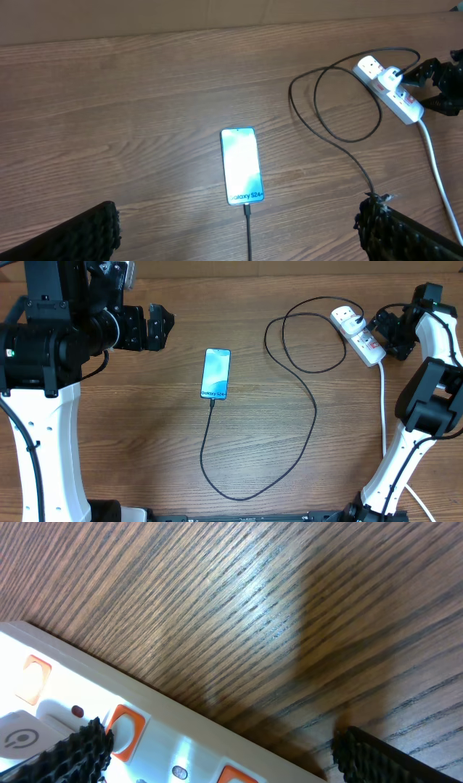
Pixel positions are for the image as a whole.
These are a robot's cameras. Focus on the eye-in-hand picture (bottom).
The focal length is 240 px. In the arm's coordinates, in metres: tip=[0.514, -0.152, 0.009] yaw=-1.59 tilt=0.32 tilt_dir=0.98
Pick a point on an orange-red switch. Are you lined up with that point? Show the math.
Orange-red switch: at (122, 729)
Where the gripper would land: (238, 718)
Gap right in the image ≈ -0.047 m
Gap up in the image ≈ -0.001 m
Image right, in the arm's axes = (cos(yaw), sin(yaw)) = (cos(-1.59), sin(-1.59)) = (-0.019, -1.000)
Image up, in the arm's axes = (-sin(yaw), cos(yaw)) = (1.000, -0.019)
Move = gap right × image right + gap up × image up = -0.047 × (-0.019, -1.000) + (-0.001) × (1.000, -0.019) = (0.000, 0.047) m
New position = tip + move = (0.514, -0.152) + (0.000, 0.047) = (0.514, -0.105) m
Length of the move = √(0.000² + 0.047²) = 0.047 m
Lined up (within 0.02 m)? 0.047 ≥ 0.02, so no
